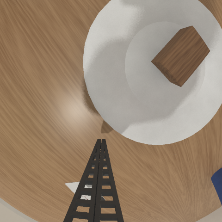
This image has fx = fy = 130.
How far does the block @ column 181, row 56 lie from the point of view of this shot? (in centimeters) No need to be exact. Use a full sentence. In camera coordinates, the block @ column 181, row 56 has a depth of 10 cm.
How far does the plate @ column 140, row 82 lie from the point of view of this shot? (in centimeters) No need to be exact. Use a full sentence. In camera coordinates, the plate @ column 140, row 82 has a depth of 13 cm.
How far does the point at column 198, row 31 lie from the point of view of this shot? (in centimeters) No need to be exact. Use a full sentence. In camera coordinates, the point at column 198, row 31 has a depth of 10 cm.
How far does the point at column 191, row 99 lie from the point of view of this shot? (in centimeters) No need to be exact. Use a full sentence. In camera coordinates, the point at column 191, row 99 has a depth of 14 cm.
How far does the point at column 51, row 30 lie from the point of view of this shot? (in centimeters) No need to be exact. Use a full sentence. In camera coordinates, the point at column 51, row 30 has a depth of 11 cm.
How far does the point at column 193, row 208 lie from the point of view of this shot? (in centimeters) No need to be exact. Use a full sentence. In camera coordinates, the point at column 193, row 208 has a depth of 33 cm.
